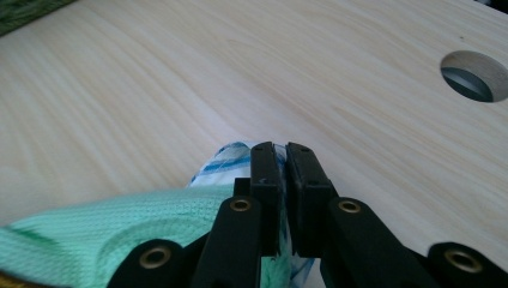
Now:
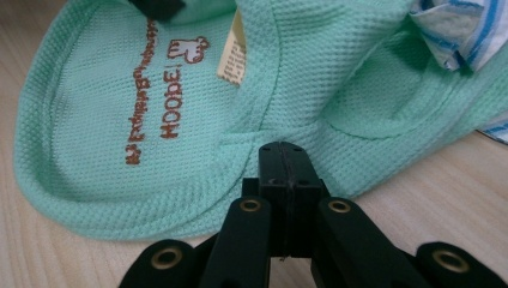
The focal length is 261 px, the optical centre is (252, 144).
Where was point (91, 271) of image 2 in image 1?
out of view
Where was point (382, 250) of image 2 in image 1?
on the gripper
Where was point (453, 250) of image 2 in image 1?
on the gripper
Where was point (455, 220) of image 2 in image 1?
out of view
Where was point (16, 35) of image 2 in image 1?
out of view
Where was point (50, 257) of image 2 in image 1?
out of view
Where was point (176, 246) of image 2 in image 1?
on the gripper
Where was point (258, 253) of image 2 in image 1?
on the gripper
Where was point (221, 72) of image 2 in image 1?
out of view
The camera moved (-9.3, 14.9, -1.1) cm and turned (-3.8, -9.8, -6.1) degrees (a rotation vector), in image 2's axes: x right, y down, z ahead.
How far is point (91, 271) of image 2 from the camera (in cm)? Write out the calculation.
Match in image 1: out of view, so can't triangulate
Estimated depth ≈ 11.0 cm
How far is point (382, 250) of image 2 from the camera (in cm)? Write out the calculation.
Match in image 1: it moves with the camera, so can't triangulate
Estimated depth ≈ 5.3 cm
